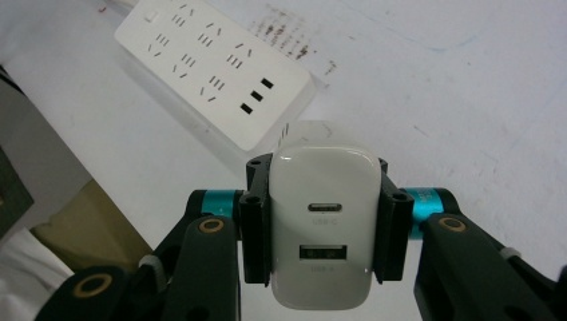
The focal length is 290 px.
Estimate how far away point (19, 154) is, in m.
1.560
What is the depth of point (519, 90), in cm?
22.3
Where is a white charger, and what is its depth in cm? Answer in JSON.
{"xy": [325, 171], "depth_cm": 8.0}
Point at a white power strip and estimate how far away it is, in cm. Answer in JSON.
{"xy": [241, 83], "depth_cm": 25.5}
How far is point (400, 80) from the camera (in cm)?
24.8
